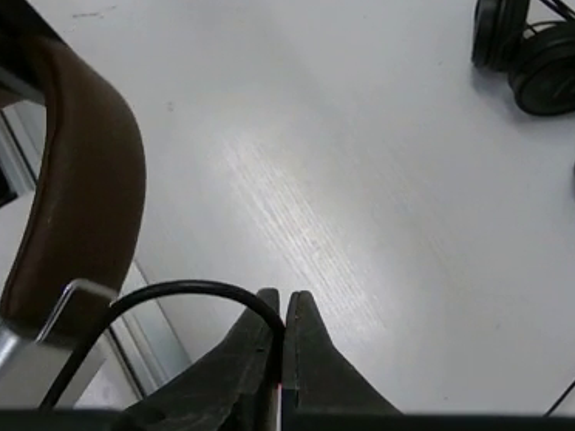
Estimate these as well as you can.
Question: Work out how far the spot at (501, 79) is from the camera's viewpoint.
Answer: 47.4 centimetres

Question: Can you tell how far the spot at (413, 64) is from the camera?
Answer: 48.8 centimetres

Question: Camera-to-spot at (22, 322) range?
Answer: 15.2 centimetres

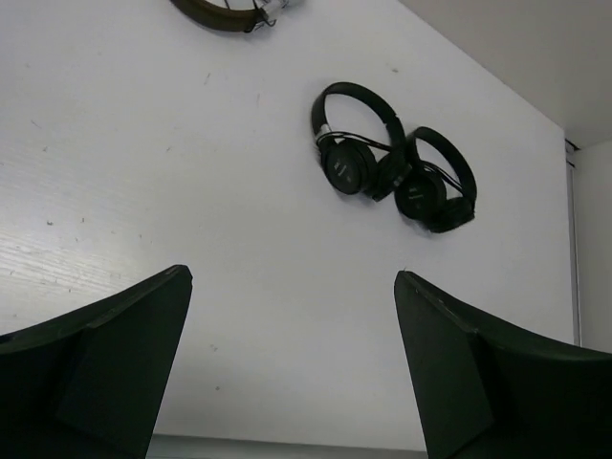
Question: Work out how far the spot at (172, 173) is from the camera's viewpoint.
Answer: 39.0 centimetres

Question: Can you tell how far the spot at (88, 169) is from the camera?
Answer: 35.0 centimetres

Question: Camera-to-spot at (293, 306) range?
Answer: 43.4 centimetres

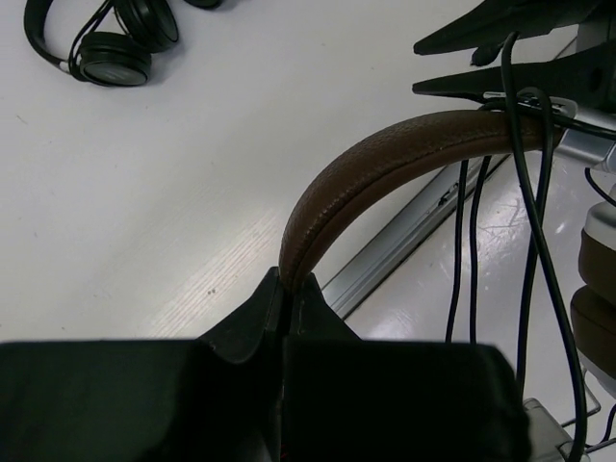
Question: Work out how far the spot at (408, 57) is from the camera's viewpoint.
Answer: 42.7 centimetres

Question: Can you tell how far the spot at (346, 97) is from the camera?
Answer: 42.6 centimetres

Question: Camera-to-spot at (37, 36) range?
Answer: 41.2 centimetres

